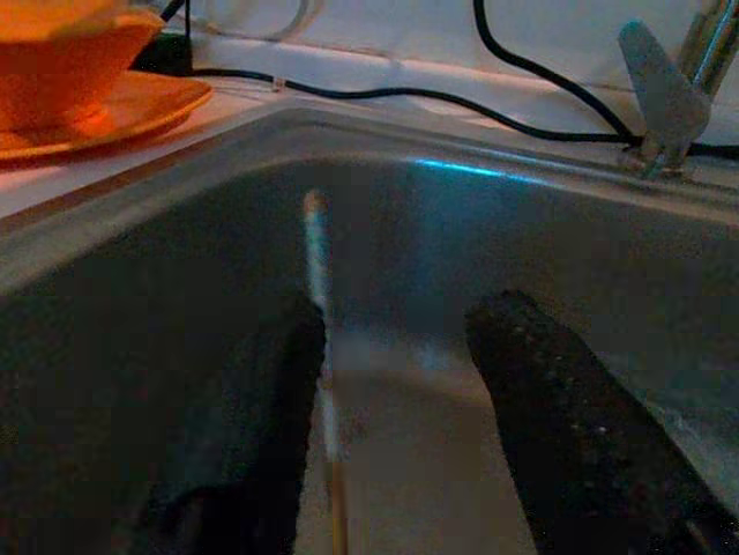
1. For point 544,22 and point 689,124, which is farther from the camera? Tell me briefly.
It would be point 544,22.
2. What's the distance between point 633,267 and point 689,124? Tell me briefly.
Around 8.5 centimeters, point to point.
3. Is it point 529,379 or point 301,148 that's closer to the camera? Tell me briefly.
Point 529,379, by the look of it.
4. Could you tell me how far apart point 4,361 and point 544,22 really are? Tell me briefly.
Best guess: 35.7 centimeters.
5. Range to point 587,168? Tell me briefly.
Close to 29.0 centimeters.
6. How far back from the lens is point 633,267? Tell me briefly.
Roughly 28.1 centimeters from the viewpoint.
